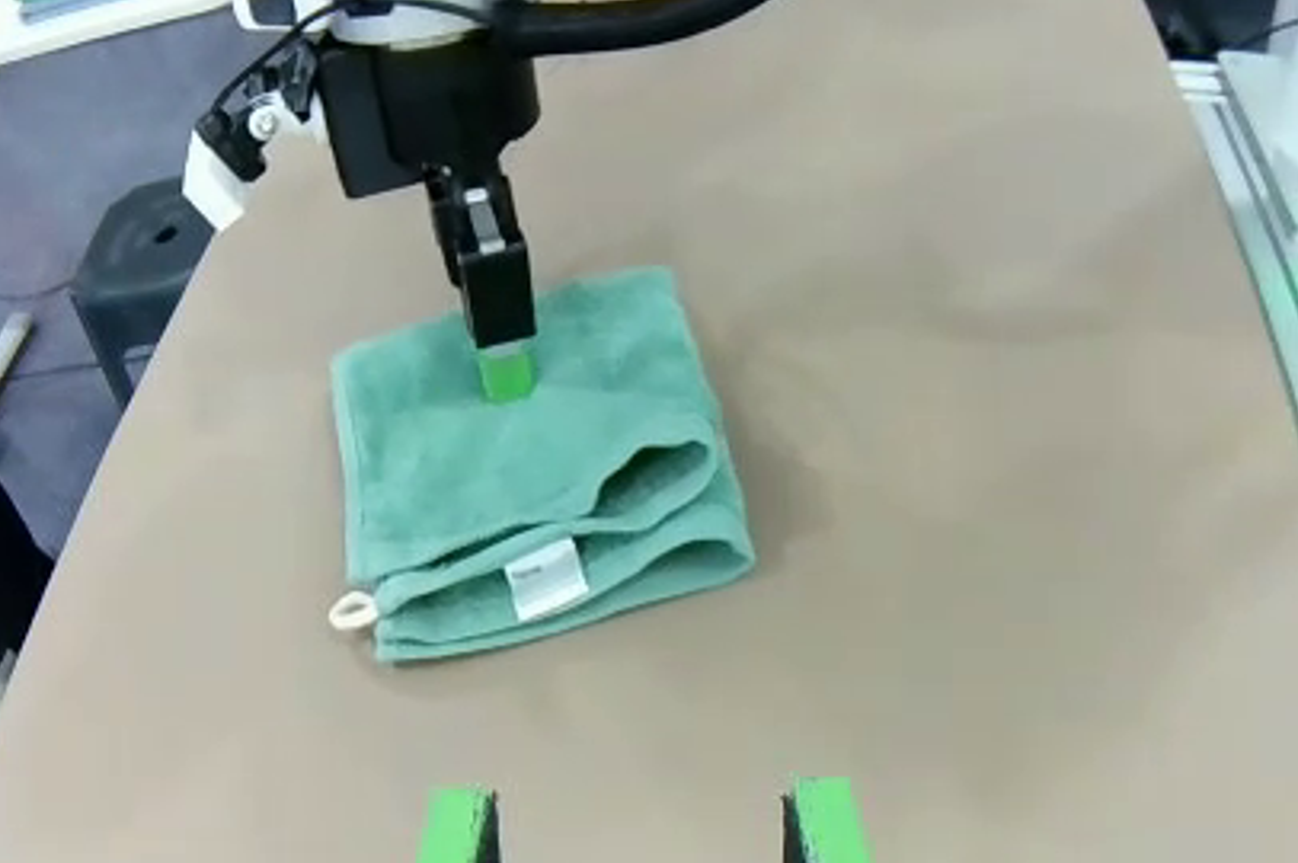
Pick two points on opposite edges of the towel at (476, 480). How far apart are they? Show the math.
Actual size ≈ 17.1 cm
Edges: (343, 516), (720, 417)
Apparent size = √((720 - 343)² + (516 - 417)²) = 390 px
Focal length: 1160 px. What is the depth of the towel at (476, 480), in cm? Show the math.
Depth = focal length × actual size / apparent size = 1160 × 17.1 / 390 = 50.9 cm
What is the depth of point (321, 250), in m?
0.647
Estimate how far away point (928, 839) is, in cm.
40.3
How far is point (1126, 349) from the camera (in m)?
0.519
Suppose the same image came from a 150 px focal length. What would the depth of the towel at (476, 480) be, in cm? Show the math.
Depth = focal length × actual size / apparent size = 150 × 17.1 / 390 = 6.6 cm
